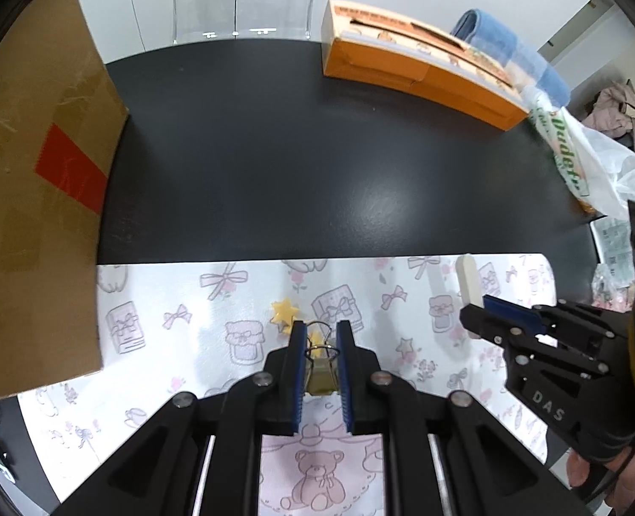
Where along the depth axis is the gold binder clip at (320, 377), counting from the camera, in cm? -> roughly 12.1 cm
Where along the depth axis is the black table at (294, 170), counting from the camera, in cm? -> roughly 24.0 cm
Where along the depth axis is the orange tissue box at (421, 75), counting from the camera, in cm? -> roughly 26.0 cm
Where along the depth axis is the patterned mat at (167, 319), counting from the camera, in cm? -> roughly 19.2 cm
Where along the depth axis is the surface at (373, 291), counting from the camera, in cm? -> roughly 23.0 cm
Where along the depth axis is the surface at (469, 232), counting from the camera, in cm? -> roughly 26.7 cm
